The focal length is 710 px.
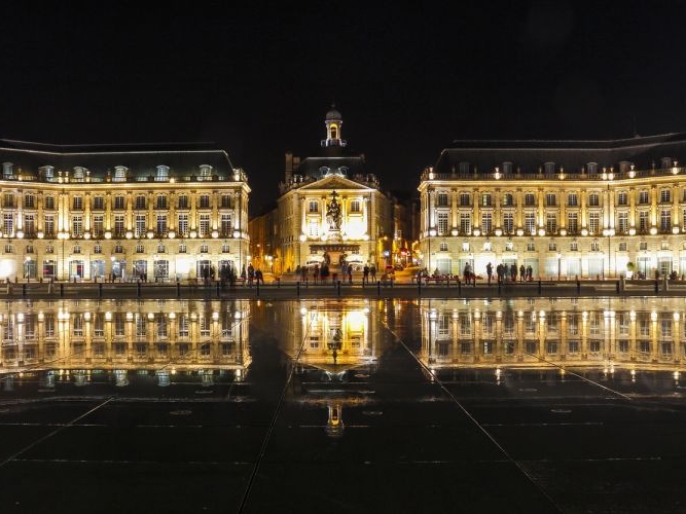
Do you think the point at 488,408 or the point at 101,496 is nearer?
the point at 101,496

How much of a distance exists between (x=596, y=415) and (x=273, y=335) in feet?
33.3

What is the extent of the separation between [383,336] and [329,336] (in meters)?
1.30

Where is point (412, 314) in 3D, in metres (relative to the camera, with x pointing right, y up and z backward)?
(2.42, -1.98, -24.68)

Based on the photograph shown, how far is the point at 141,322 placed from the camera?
20985mm

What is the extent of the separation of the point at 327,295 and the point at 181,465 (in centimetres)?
3249

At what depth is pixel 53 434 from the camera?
7.59 meters

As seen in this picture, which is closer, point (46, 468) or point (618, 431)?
point (46, 468)

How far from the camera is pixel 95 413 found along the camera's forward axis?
856cm

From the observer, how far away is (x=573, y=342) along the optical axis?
15595 mm

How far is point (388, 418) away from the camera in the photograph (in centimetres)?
841

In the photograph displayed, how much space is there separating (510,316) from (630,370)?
11110 millimetres

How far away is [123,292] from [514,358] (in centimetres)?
3564

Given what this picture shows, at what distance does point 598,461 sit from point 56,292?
4455cm

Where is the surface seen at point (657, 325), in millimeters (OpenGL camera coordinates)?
(8614, -1876, -19727)

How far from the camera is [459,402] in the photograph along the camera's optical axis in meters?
9.33

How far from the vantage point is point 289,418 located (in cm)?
834

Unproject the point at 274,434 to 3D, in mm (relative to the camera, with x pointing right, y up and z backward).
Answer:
(-744, -1911, -7603)

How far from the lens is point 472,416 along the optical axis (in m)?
8.48

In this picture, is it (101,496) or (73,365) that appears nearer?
(101,496)

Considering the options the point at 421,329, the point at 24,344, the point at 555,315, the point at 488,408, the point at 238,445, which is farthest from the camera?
the point at 555,315

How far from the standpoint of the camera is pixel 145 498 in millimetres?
5692

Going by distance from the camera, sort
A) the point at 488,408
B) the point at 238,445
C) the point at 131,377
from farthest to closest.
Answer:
1. the point at 131,377
2. the point at 488,408
3. the point at 238,445
